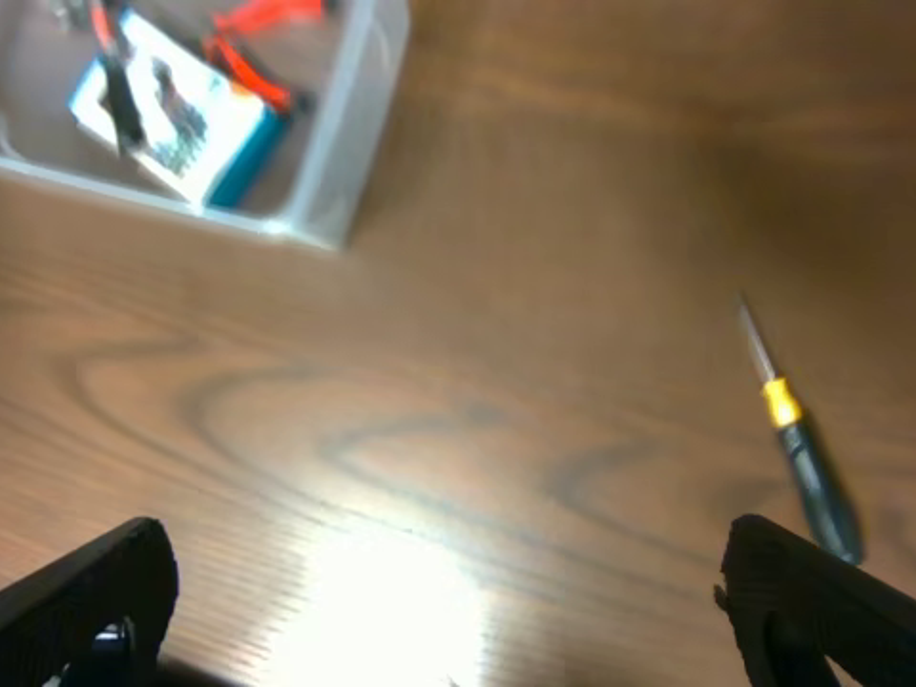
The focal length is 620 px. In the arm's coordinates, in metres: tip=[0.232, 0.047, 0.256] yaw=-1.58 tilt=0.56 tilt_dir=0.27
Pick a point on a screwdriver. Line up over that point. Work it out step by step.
Screwdriver: pixel (821, 495)
Spot straight below the gripper: (516, 450)
Gap right in the image ≈ 0.159 m
Gap up in the image ≈ -0.020 m
Image right, in the arm's axes = (cos(yaw), sin(yaw)) = (cos(-1.58), sin(-1.58)) = (-0.009, -1.000)
Image up, in the arm's axes = (-sin(yaw), cos(yaw)) = (1.000, -0.009)
Move = gap right * image right + gap up * image up = 0.159 * (-0.009, -1.000) + (-0.020) * (1.000, -0.009) = (-0.021, -0.159) m
Goal = tip + move = (0.232, 0.047) + (-0.021, -0.159) = (0.211, -0.112) m
Distance to move = sqrt((-0.021)^2 + (-0.159)^2) = 0.160 m
Lined up to begin with (within 0.02 m)? 0.160 >= 0.02, so no
